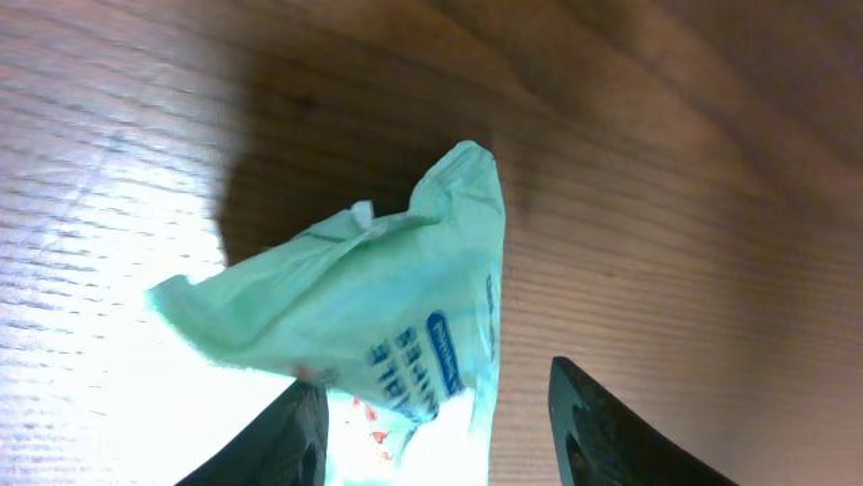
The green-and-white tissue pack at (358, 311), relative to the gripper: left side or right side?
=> left
